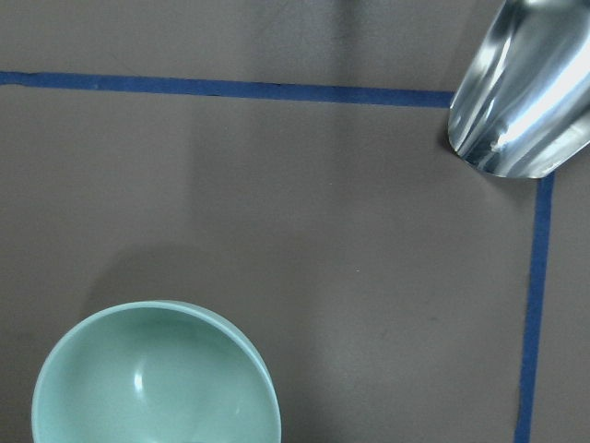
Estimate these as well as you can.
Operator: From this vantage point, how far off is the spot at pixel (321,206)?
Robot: approximately 269 mm
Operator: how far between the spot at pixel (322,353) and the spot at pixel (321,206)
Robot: approximately 95 mm
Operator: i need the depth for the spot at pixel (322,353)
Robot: approximately 276 mm
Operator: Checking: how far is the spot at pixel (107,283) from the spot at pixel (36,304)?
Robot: approximately 51 mm
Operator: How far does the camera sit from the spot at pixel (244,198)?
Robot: approximately 271 mm
